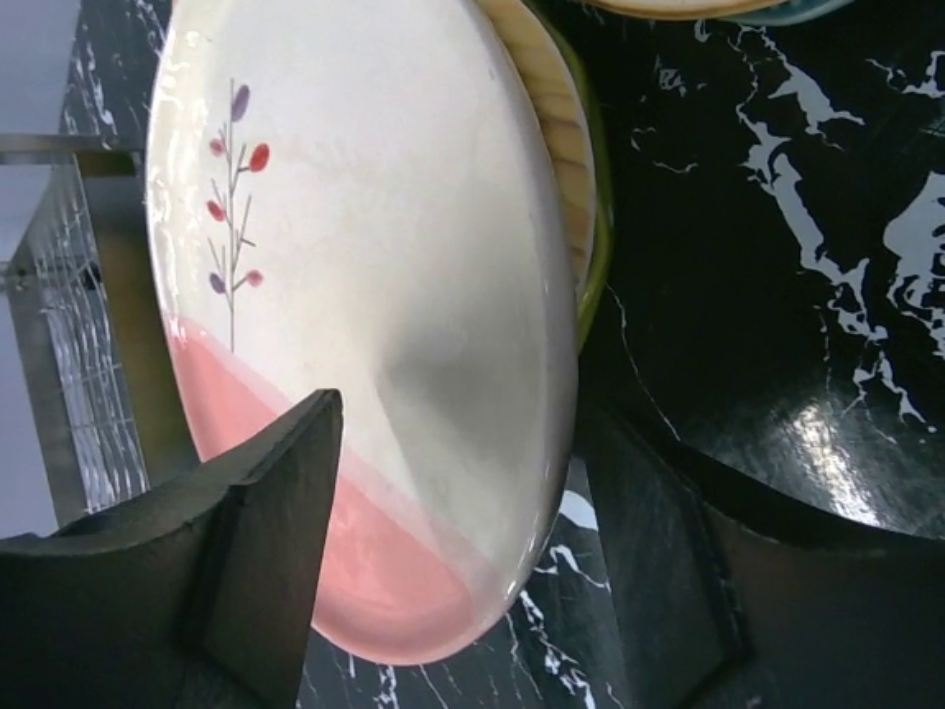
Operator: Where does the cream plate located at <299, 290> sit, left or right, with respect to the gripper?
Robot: left
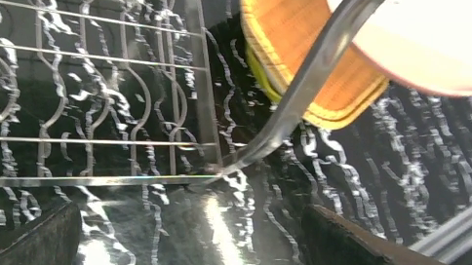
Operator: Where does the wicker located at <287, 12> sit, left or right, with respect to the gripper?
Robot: right
